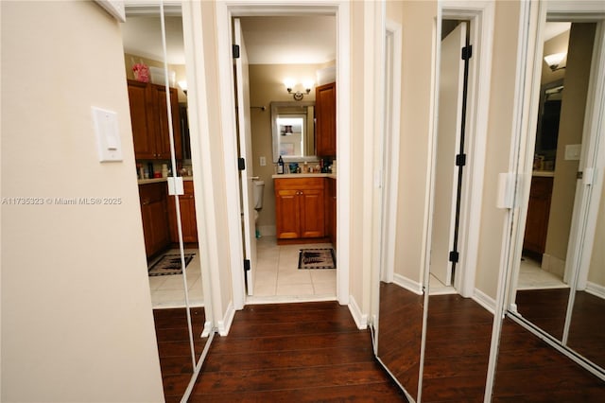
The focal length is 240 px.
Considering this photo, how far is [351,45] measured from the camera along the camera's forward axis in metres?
1.63

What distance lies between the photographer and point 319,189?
324cm

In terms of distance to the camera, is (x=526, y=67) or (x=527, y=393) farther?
(x=527, y=393)

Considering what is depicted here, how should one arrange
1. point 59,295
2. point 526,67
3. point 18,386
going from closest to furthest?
point 18,386
point 59,295
point 526,67

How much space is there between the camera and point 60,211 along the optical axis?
50cm

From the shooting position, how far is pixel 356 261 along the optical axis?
1704 mm

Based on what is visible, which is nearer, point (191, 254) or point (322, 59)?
point (191, 254)

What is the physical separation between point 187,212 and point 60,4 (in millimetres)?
889

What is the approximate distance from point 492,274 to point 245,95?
2.02m

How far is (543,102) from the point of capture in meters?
0.67

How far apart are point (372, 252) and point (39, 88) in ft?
4.86

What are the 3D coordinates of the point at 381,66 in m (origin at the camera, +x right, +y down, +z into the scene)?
(0.40, -0.69, 1.24)

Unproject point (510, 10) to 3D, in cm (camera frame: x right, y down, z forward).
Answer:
(59, -54, 69)

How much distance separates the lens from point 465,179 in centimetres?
89

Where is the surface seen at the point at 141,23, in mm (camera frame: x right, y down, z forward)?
(-567, -627, 855)

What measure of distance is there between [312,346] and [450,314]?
2.72 feet

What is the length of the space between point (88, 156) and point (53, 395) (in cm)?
49

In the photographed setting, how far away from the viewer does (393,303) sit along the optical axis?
1.34 meters

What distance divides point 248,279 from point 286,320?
1.56 feet

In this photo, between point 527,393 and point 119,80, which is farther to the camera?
point 527,393

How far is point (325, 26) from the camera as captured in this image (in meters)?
2.71

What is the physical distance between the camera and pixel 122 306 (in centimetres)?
64

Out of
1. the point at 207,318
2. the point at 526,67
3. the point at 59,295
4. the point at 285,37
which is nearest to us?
the point at 59,295
